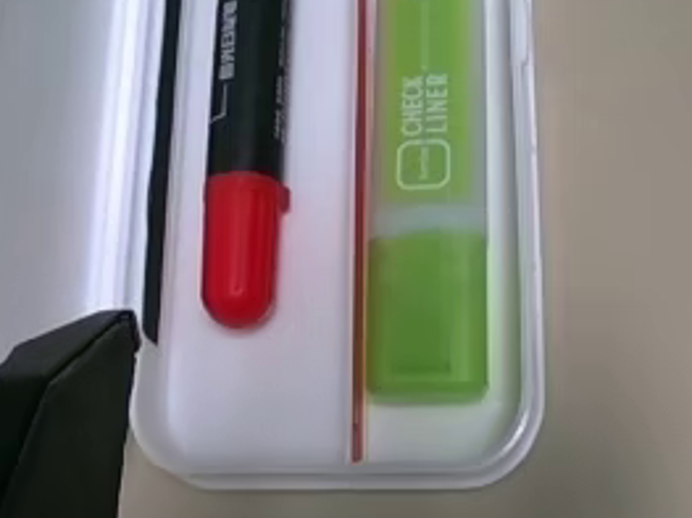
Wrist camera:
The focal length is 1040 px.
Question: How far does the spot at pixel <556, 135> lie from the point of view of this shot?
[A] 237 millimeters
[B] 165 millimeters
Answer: [A] 237 millimeters

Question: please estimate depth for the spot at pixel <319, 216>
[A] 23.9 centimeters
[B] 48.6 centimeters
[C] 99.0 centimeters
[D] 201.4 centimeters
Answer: [A] 23.9 centimeters

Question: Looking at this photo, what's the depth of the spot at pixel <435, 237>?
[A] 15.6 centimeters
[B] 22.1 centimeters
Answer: [B] 22.1 centimeters

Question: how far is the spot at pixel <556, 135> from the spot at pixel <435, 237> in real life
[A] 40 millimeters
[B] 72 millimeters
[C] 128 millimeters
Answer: [A] 40 millimeters

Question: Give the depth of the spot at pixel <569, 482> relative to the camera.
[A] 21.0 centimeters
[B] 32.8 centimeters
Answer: [A] 21.0 centimeters

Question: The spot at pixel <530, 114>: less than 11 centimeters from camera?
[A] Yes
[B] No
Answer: [B] No

